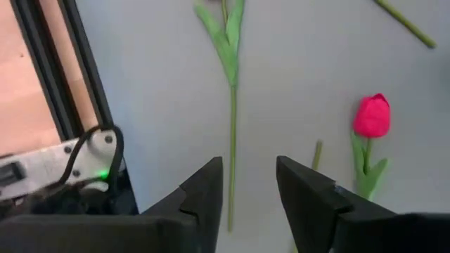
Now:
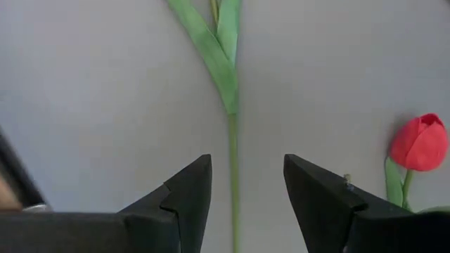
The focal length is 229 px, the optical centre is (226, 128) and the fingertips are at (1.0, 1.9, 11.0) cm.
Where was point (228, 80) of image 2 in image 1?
[231, 59]
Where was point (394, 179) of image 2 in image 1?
[357, 148]
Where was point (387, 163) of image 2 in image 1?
[352, 135]
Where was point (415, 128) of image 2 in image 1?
[366, 104]
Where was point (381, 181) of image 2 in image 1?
[348, 151]
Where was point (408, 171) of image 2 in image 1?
[369, 139]
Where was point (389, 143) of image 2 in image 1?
[354, 120]
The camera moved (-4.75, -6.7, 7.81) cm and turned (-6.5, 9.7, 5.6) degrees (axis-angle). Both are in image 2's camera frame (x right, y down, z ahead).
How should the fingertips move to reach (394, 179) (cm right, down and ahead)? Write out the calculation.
Same point in image 1: (357, 148)
Lens distortion: small
Corrected for the turn = (357, 148) rotated by (6.5, -9.7, -5.6) degrees = (310, 111)
Disparity in x = 310 - 394 = -84 px
Pixels from centre = 310 - 226 = 84 px
Depth = (focal length * move right - pixels from centre * move ahead) / disparity = (229 * (-4.75) - 84 * 7.81) / (-84) = (-1087.75 - 656.04) / (-84) = -1743.79 / (-84) = 20.8 cm
Right of the camera ~ 15.4 cm
Down from the camera ~ 4.7 cm
From the fingertips = (right, down, depth) - fingertips = (15.4, 4.7, 20.8) - (1.0, 1.9, 11.0) = (14.4, 2.8, 9.8) cm
Between the fingers? no
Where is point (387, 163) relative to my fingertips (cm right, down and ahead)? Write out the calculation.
Same point in image 1: (352, 135)
Lens distortion: small
Corrected for the turn = (352, 135) rotated by (6.5, -9.7, -5.6) degrees = (305, 100)
Disparity in x = 305 - 387 = -82 px
Pixels from centre = 305 - 226 = 79 px
Depth = (focal length * move right - pixels from centre * move ahead) / disparity = (229 * (-4.75) - 79 * 7.81) / (-82) = (-1087.75 - 616.99) / (-82) = -1704.74 / (-82) = 20.8 cm
Right of the camera ~ 14.8 cm
Down from the camera ~ 3.2 cm
From the fingertips = (right, down, depth) - fingertips = (14.8, 3.2, 20.8) - (1.0, 1.9, 11.0) = (13.8, 1.3, 9.8) cm
Between the fingers? no
